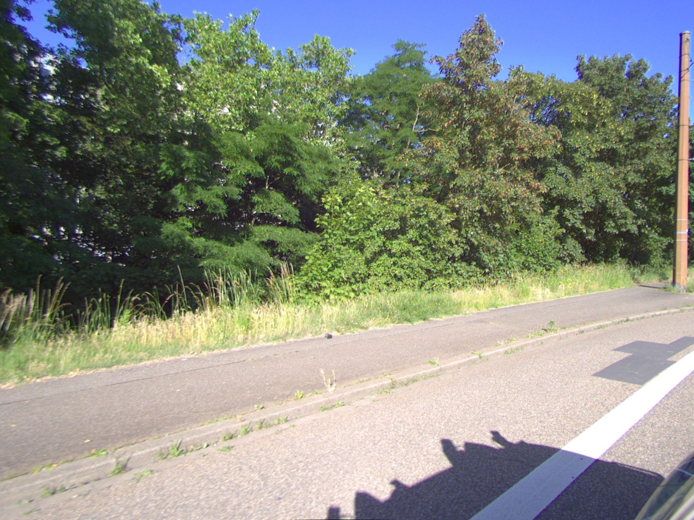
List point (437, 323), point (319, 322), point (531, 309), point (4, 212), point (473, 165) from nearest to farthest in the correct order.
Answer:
point (319, 322) → point (437, 323) → point (531, 309) → point (4, 212) → point (473, 165)

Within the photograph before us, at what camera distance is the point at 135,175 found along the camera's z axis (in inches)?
808

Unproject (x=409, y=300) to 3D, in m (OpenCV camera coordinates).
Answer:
(1.45, 0.89, 9.99)

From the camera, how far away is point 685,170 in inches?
783

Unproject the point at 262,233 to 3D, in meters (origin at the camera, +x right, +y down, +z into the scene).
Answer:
(-3.79, -1.14, 19.36)

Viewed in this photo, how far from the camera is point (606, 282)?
63.4 ft

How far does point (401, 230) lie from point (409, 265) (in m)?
1.06

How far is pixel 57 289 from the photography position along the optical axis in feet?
43.0

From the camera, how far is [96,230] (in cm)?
1690

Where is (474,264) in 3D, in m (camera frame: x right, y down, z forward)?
(4.62, 0.18, 15.64)

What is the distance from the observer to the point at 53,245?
14247mm

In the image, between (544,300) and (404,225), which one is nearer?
(404,225)

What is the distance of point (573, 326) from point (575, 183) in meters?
15.6

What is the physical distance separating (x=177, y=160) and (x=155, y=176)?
287 centimetres

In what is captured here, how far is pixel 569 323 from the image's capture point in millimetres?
9142

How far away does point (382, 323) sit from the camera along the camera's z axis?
8912 millimetres

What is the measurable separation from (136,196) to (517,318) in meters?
15.3

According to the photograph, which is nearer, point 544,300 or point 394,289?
point 394,289

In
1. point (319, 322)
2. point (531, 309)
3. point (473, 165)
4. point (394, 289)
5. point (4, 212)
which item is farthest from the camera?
point (473, 165)

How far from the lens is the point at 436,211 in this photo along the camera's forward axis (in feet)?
39.9

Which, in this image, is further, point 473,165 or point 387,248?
point 473,165

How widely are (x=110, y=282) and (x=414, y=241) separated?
35.1ft

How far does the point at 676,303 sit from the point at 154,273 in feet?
56.9
